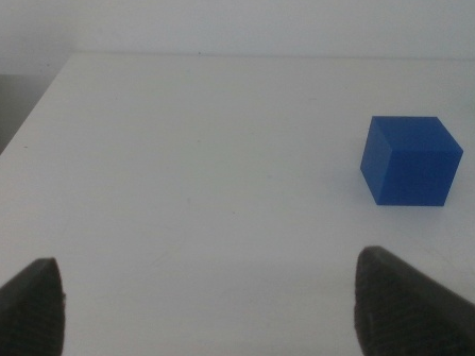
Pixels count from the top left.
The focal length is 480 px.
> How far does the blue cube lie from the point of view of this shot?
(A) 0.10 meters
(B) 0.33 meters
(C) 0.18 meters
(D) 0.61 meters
B
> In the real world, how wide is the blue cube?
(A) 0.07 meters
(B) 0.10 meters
A
